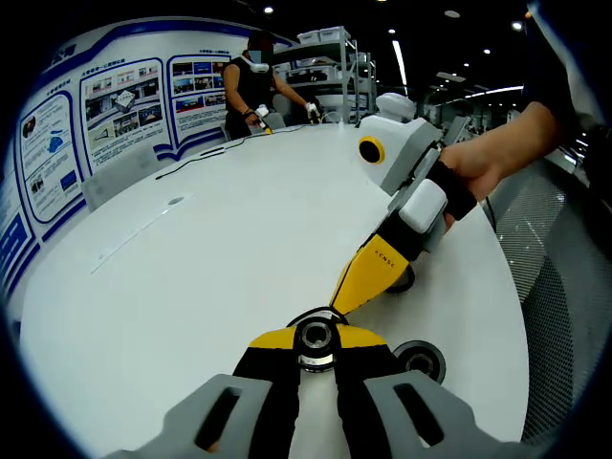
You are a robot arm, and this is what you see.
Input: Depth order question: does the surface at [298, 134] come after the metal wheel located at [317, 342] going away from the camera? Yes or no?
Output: Yes
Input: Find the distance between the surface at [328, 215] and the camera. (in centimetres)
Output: 27.4cm
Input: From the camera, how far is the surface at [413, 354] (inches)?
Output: 3.9in
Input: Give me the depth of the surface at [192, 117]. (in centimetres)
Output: 172.0cm
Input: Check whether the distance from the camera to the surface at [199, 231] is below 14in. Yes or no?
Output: Yes
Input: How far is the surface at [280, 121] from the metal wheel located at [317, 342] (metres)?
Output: 1.707m
